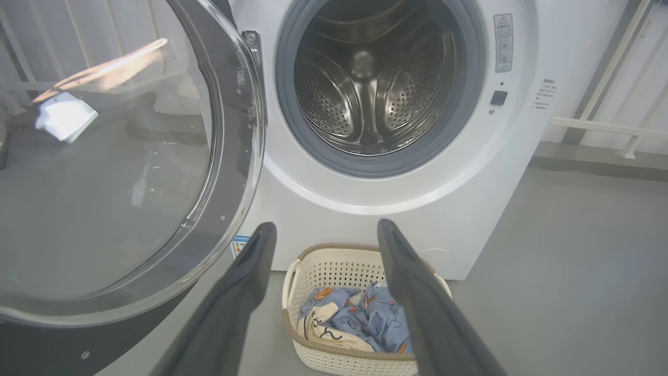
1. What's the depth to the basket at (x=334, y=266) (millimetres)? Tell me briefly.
Somewhere near 574mm.
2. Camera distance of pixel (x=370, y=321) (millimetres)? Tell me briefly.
473mm, roughly.
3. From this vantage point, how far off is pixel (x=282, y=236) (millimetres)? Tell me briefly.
561mm.
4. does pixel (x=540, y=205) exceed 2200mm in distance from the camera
No.
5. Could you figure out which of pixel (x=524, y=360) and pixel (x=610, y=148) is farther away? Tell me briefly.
Pixel (x=610, y=148) is farther.
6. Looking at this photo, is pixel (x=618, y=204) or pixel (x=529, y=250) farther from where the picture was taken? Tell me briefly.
Pixel (x=618, y=204) is farther.
